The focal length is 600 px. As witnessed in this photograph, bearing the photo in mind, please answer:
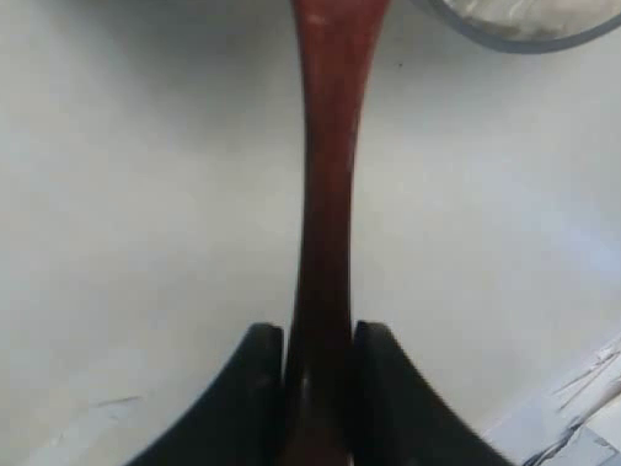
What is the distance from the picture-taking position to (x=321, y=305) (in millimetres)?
103

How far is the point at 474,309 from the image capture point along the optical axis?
1.203ft

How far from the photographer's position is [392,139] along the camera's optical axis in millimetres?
246

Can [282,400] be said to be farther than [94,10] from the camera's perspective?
No

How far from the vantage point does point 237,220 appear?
0.761 feet

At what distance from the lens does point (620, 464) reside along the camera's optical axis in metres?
0.780

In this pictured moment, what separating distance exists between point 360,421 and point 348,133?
0.047 meters

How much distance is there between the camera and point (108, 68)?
173mm

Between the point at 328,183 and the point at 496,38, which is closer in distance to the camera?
the point at 328,183

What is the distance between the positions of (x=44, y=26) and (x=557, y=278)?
13.42 inches

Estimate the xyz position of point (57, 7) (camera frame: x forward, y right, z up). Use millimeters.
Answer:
(157, -65, 58)

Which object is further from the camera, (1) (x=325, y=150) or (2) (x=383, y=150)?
(2) (x=383, y=150)

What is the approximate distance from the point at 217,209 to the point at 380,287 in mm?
114

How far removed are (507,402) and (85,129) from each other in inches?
16.25

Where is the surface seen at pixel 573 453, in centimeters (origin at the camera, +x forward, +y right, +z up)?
(64.1, 27.4, -22.8)

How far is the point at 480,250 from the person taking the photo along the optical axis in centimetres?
33.0

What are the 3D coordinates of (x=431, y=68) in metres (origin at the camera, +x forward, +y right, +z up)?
(0.232, 0.047, 0.064)

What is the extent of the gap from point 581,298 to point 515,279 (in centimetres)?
9.3

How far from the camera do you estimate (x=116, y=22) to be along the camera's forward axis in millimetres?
166

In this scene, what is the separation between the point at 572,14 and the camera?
0.163m

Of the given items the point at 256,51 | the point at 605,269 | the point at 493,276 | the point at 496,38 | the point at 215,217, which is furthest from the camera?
the point at 605,269

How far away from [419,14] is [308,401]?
0.518 ft

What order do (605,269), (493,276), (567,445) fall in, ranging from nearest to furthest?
(493,276) < (605,269) < (567,445)
